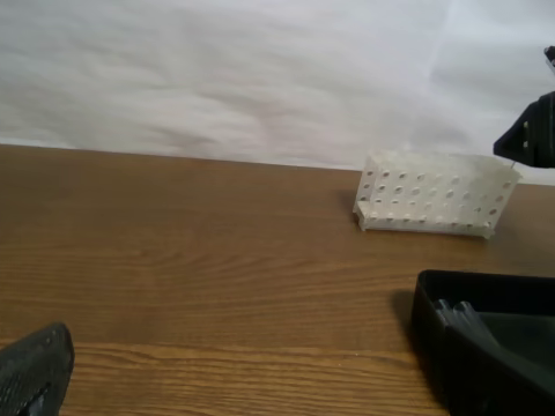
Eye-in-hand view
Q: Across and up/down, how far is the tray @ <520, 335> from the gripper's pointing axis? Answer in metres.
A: Go 0.240 metres right and 0.180 metres down.
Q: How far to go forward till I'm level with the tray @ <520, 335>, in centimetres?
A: Approximately 18.8 centimetres.
